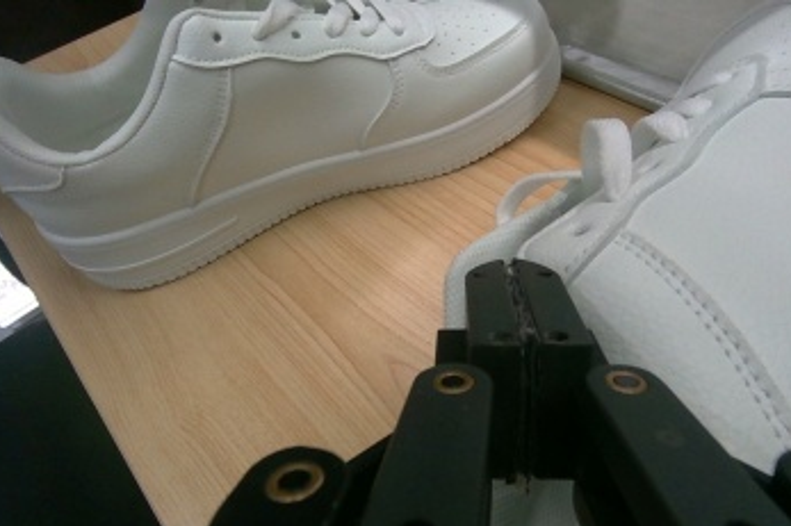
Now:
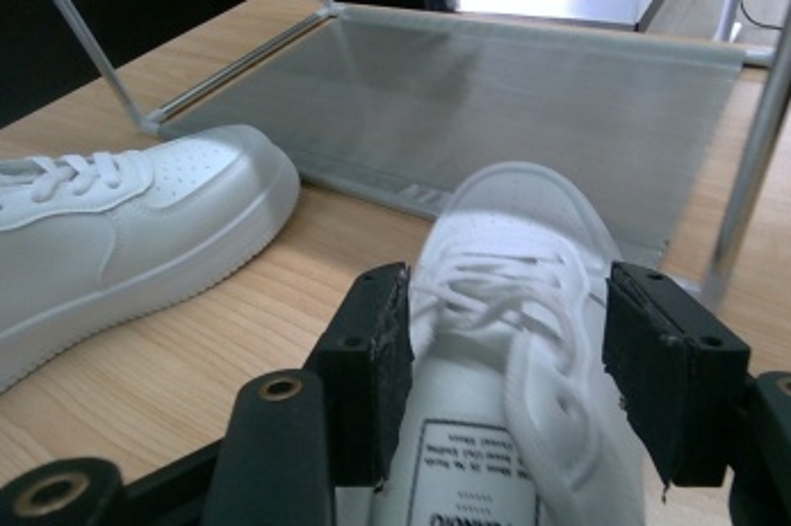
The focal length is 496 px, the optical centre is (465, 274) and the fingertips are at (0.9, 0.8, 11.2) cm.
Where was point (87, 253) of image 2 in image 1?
[363, 105]
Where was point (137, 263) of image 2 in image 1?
[404, 125]
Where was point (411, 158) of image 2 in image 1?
[670, 42]
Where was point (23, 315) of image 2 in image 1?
[290, 162]
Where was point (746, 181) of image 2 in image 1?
out of view
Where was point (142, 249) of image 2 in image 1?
[412, 110]
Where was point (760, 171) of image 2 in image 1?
out of view
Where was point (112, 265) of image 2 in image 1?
[381, 123]
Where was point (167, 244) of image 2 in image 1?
[437, 110]
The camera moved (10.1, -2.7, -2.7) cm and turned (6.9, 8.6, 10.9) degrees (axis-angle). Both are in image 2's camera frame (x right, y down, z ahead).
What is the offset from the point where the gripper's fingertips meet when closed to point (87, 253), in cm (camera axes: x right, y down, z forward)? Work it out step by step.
Match in image 1: (363, 105)
Lens distortion: small
With the camera's turn undone = (363, 105) rotated by (-6.9, -8.6, -10.9) degrees = (262, 192)
Disparity in x = 262 - 87 = 175 px
Pixels from centre = 262 - 465 = -203 px
Depth = (focal length * move right - pixels from centre * move ahead) / disparity = (496 * 10.1 - (-203) * (-2.7)) / 175 = (5009.6 - 548.1) / 175 = 4461.5 / 175 = 25.5 cm
Right of the camera ≈ -19.6 cm
Down from the camera ≈ -1.1 cm
Offset = (right, down, depth) - fingertips = (-19.6, -1.1, 25.5) - (0.9, 0.8, 11.2) = (-20.5, -1.9, 14.3) cm
Between the fingers? no
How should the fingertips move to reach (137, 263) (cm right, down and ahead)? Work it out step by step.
Match in image 1: (404, 125)
Lens distortion: small
With the camera's turn undone = (404, 125) rotated by (-6.9, -8.6, -10.9) degrees = (308, 205)
Disparity in x = 308 - 137 = 171 px
Pixels from centre = 308 - 465 = -157 px
Depth = (focal length * move right - pixels from centre * move ahead) / disparity = (496 * 10.1 - (-157) * (-2.7)) / 171 = (5009.6 - 423.9) / 171 = 4585.7 / 171 = 26.8 cm
Right of the camera = (x - centre x) * depth / focal length = (137 - 465) * 26.8 / 496 = -17.7 cm
Down from the camera = (y - centre y) * depth / focal length = (263 - 274) * 26.8 / 496 = -0.6 cm
Offset = (right, down, depth) - fingertips = (-17.7, -0.6, 26.8) - (0.9, 0.8, 11.2) = (-18.6, -1.4, 15.6) cm
Between the fingers? no
